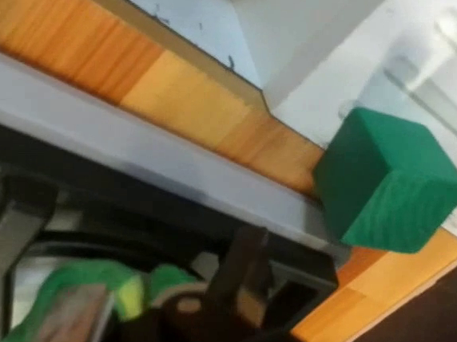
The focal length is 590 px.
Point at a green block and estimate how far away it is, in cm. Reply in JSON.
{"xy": [389, 182], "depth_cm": 15.2}
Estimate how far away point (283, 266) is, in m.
0.169
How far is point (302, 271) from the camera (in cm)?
17.3
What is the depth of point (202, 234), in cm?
15.4
